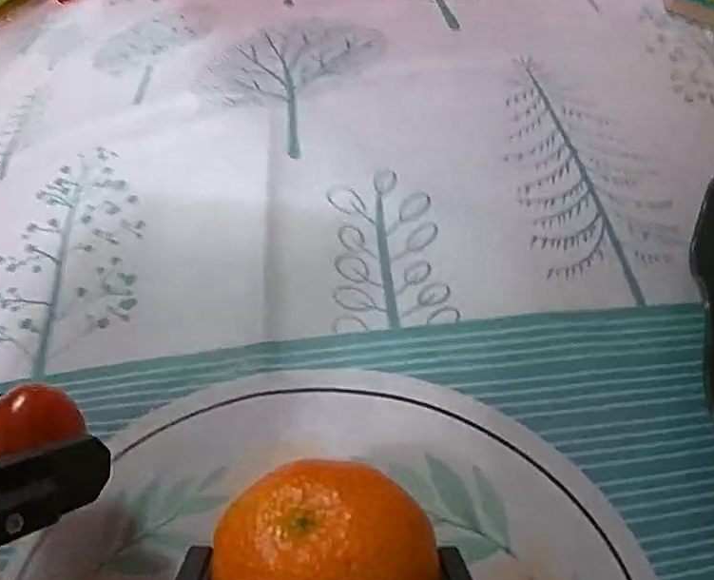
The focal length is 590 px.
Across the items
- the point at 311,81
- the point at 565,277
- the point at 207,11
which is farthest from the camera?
the point at 207,11

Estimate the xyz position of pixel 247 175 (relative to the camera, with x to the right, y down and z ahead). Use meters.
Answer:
(-0.043, -0.047, 0.229)

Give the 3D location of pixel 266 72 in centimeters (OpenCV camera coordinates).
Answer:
(-4.3, -11.1, 27.6)

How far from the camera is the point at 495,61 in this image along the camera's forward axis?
260mm

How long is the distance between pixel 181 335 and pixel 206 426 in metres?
0.036

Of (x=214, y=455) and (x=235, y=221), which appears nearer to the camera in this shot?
(x=214, y=455)

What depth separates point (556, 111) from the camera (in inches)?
9.14

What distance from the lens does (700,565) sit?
121 millimetres

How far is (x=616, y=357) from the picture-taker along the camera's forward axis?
6.33 inches

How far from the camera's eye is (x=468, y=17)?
0.290m

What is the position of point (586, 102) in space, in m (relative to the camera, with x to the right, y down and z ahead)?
(0.100, -0.086, 0.235)

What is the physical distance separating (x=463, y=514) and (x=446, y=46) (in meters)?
0.224

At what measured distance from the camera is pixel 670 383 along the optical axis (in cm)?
15.4

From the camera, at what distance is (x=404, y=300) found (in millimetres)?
182

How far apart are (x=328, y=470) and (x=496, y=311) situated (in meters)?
0.091

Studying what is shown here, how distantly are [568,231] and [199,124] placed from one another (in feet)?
0.551

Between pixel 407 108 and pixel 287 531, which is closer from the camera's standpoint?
pixel 287 531

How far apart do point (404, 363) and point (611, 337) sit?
6.5 centimetres

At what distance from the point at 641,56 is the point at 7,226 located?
0.321 m

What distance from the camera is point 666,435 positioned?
14.4cm

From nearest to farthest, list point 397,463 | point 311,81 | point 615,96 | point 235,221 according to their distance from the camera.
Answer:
1. point 397,463
2. point 235,221
3. point 615,96
4. point 311,81

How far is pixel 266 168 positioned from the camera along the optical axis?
9.04 inches

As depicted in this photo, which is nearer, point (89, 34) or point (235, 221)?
point (235, 221)
